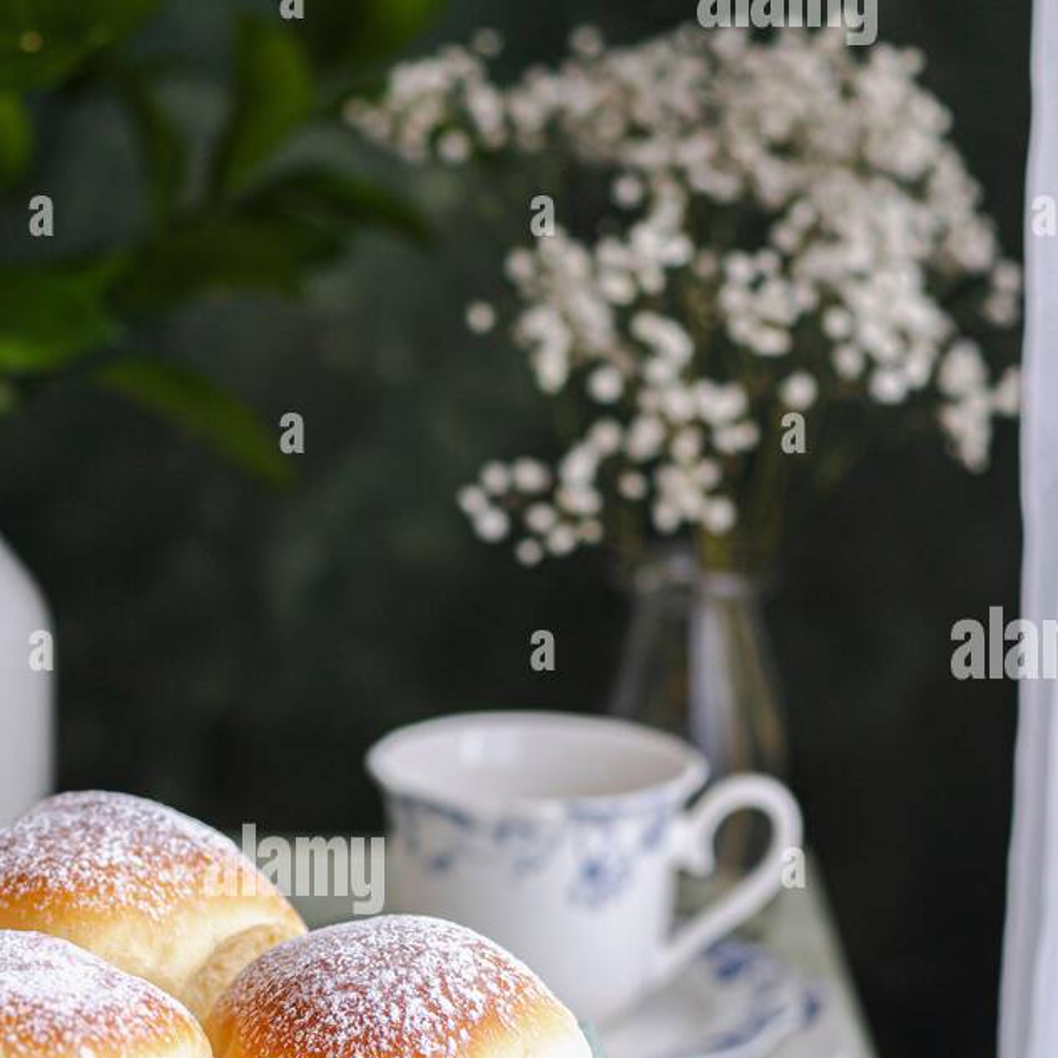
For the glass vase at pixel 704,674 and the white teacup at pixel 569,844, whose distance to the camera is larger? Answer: The glass vase
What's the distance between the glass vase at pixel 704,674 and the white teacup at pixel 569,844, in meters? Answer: 0.168 meters
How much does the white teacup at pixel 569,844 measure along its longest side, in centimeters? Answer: 10.3 centimeters
